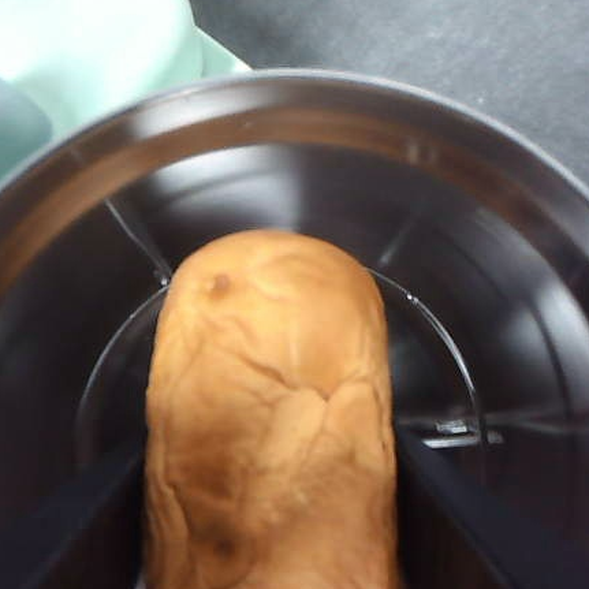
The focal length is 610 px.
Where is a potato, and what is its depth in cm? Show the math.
Position in the image: (269, 435)
Opposite edges: (148, 428), (392, 428)
Span in the image = 392 - 148 = 244 px
True span ~ 3.9 cm
Depth = focal length * true span / span in the image = 610 * 3.9 / 244 = 9.8 cm
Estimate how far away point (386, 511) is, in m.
0.092
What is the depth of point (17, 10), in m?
0.170
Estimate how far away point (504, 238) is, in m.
0.121
